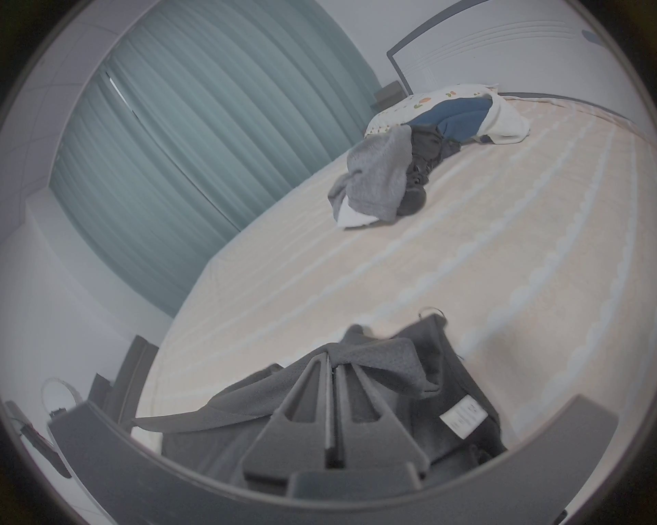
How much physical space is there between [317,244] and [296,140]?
4.210ft

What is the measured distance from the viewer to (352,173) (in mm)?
300

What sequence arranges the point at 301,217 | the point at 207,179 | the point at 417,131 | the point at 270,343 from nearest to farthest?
the point at 270,343 → the point at 417,131 → the point at 301,217 → the point at 207,179

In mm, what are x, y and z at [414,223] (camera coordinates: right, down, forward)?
(129, -59, 245)

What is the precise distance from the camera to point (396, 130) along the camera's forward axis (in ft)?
0.831

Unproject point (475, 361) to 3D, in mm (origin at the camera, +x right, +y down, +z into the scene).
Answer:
(115, 77, 103)

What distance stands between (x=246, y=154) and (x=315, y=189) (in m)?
0.915

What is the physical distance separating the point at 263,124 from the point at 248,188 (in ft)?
1.725

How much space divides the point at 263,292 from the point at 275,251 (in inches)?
6.38

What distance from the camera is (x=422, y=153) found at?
290mm

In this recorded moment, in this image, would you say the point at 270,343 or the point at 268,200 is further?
the point at 268,200

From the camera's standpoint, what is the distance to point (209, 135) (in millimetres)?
1038

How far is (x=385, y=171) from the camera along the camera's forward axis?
0.239m

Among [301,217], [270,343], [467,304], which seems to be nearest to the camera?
[467,304]

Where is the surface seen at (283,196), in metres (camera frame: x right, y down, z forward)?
(-0.371, -0.564, 1.423)

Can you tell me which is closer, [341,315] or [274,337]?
[341,315]

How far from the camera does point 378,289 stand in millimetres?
209

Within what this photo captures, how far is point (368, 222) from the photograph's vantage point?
0.285 metres

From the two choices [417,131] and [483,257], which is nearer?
[483,257]

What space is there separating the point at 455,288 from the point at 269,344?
25.6cm

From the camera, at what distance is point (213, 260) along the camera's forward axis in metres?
1.217

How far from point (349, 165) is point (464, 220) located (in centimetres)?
22.4

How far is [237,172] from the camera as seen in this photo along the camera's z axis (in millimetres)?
1250
